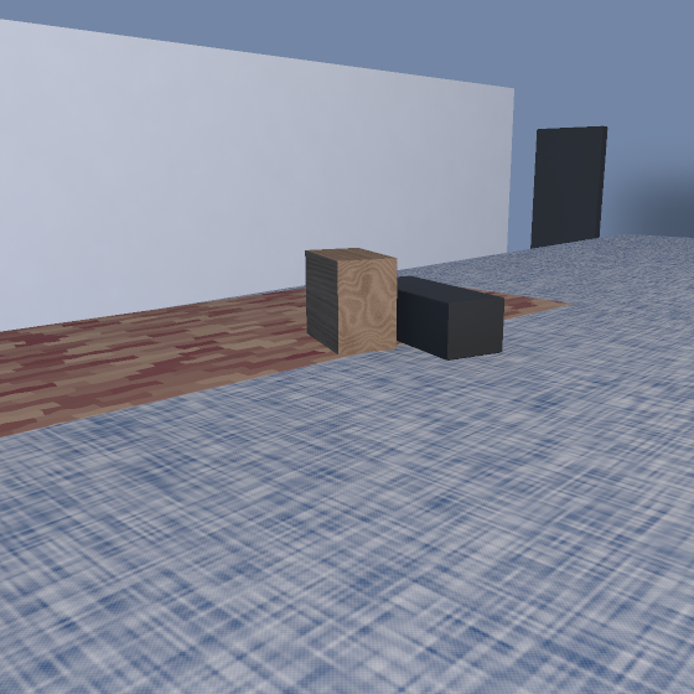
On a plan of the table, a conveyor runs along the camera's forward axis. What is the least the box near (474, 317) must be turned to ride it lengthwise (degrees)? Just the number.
27
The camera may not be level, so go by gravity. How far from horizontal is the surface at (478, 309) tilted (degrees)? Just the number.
90
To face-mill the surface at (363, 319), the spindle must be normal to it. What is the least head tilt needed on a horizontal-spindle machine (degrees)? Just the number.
0
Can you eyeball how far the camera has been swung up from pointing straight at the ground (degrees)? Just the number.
76
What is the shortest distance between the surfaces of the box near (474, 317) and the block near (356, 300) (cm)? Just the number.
0.5
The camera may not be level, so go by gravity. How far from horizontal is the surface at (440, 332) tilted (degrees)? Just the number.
90
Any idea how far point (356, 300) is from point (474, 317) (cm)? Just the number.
8.5
